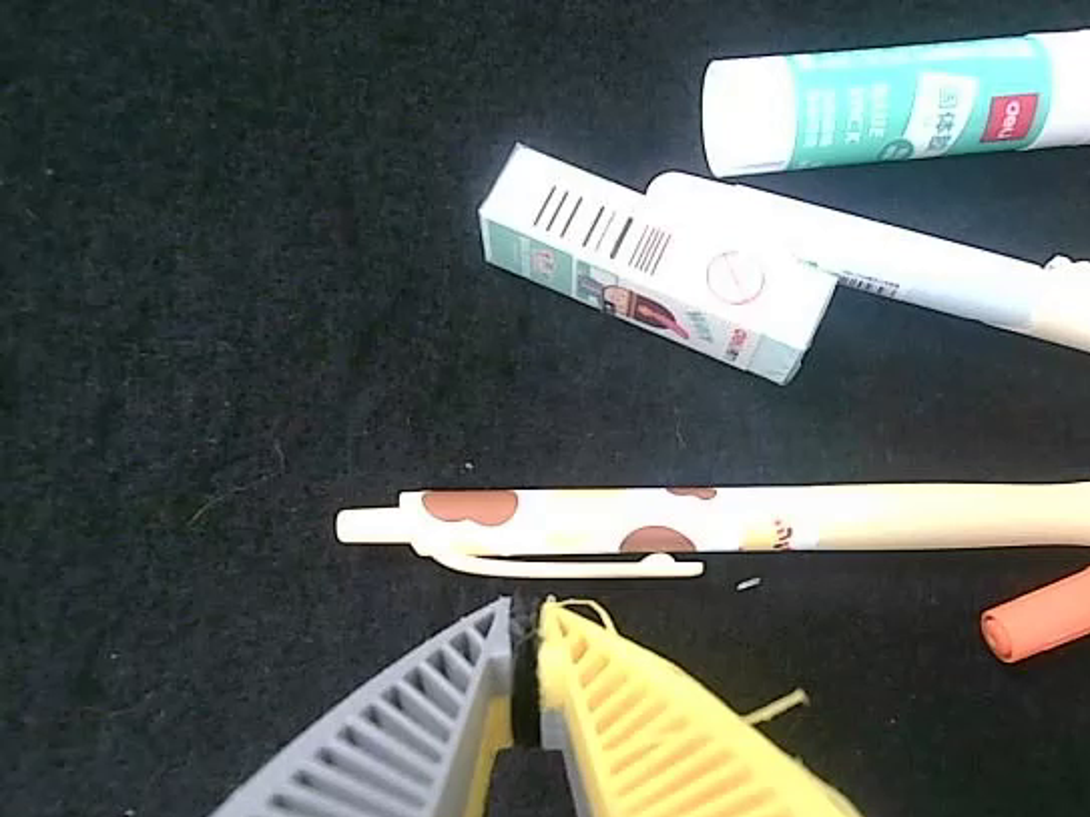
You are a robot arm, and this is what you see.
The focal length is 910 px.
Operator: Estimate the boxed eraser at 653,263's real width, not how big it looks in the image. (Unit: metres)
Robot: 0.021 metres
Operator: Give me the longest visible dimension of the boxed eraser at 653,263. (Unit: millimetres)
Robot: 62 millimetres
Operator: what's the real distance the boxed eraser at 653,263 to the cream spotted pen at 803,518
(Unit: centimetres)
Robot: 5.2 centimetres
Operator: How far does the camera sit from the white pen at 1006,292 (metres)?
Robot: 0.166 metres
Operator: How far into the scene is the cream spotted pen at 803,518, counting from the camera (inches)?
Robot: 6.1 inches
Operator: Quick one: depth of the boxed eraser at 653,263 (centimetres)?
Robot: 16.1 centimetres
